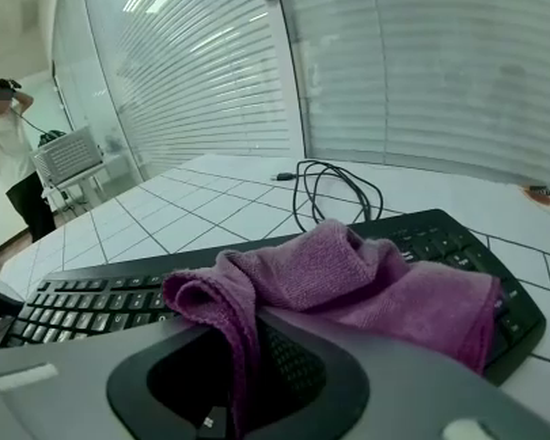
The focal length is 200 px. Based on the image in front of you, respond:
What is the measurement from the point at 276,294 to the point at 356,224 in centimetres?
10.9

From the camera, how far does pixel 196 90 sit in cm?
51.3

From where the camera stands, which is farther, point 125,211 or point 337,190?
point 125,211

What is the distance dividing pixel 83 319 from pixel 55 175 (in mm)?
1501

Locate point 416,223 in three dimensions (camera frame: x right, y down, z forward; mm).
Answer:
(123, 4, 166)

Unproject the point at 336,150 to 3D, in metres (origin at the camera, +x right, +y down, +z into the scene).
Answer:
(0.130, -0.144, 0.415)

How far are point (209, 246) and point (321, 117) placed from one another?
33.7 cm

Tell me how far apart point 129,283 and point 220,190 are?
22.9 cm

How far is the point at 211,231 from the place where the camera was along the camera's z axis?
0.24m

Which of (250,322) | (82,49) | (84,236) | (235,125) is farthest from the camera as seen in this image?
(82,49)

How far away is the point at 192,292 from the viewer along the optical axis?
89mm

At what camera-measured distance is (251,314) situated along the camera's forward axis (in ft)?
0.30

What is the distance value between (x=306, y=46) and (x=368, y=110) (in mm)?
166

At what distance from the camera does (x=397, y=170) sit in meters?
0.31

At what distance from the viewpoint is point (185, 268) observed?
6.23 inches

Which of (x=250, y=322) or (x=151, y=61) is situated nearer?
(x=250, y=322)

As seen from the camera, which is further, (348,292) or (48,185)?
(48,185)

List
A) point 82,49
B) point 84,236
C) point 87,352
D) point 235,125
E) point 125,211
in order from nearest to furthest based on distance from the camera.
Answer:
point 87,352 < point 84,236 < point 125,211 < point 235,125 < point 82,49

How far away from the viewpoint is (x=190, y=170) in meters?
0.48

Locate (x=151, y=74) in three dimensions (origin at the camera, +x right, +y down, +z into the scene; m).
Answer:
(-0.441, -0.548, 0.567)

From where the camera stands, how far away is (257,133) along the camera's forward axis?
0.49 metres

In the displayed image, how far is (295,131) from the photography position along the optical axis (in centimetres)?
41.4

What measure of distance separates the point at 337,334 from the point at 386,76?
0.39 metres
